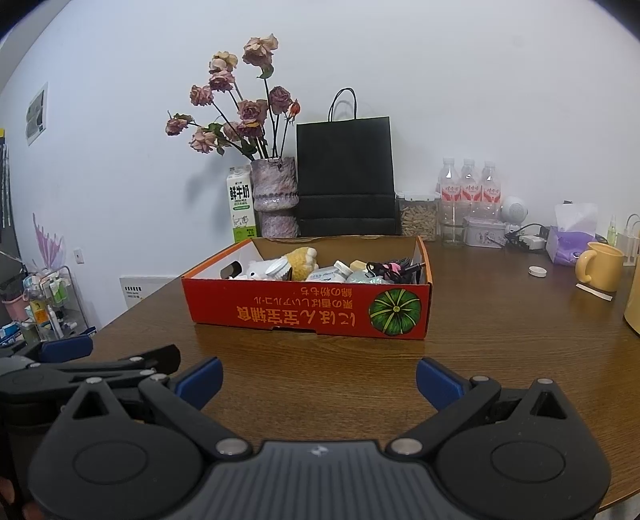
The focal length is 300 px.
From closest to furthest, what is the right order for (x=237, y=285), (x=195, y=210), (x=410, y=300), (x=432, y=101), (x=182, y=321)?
(x=410, y=300) → (x=237, y=285) → (x=182, y=321) → (x=432, y=101) → (x=195, y=210)

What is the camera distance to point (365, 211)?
740 mm

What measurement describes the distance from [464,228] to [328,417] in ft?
2.055

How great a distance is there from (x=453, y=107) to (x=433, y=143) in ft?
0.432

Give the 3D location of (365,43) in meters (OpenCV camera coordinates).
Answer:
(0.130, -0.715, 0.641)

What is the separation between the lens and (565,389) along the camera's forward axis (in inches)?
8.42

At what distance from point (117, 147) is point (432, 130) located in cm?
123.8

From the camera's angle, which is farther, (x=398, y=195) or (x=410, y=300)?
(x=398, y=195)

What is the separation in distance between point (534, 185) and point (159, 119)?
131.0 cm

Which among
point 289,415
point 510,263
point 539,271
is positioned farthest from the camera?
point 510,263

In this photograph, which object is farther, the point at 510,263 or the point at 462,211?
the point at 462,211

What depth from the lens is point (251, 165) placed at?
2.528 feet

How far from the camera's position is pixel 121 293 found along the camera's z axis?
50.05 inches

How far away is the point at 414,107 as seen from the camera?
2.283ft

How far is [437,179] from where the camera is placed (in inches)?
30.02

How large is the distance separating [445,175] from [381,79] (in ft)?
1.103

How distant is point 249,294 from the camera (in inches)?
14.19

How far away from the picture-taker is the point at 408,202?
707 millimetres

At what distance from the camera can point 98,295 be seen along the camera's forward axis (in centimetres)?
134.4

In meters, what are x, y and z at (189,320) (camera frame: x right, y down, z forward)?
(-0.202, 0.048, 0.427)

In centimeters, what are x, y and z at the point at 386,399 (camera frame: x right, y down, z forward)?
(6.0, 10.0, 25.3)

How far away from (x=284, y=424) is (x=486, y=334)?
0.859 ft

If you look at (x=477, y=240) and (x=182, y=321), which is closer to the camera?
(x=182, y=321)
